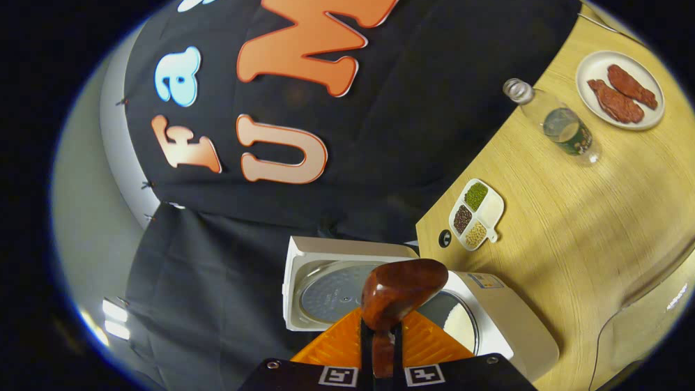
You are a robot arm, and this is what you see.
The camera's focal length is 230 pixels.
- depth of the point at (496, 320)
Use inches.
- 7.6 in
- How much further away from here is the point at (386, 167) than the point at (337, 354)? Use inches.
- 23.4 in
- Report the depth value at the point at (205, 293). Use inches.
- 30.8 in
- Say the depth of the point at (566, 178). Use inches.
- 9.7 in
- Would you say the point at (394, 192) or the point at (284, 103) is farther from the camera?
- the point at (394, 192)
